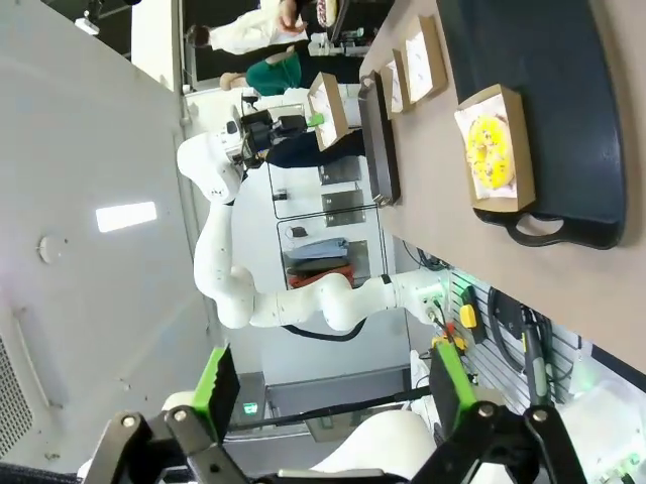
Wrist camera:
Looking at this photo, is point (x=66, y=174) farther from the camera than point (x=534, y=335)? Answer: yep
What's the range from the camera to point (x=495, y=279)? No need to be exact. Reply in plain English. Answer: 20 in or so.
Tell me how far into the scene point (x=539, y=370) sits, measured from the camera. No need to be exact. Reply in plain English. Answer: About 22 in.
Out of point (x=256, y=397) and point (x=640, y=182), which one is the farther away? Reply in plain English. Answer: Point (x=256, y=397) is more distant.
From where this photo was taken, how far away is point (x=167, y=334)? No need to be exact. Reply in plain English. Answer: 120 in or so.
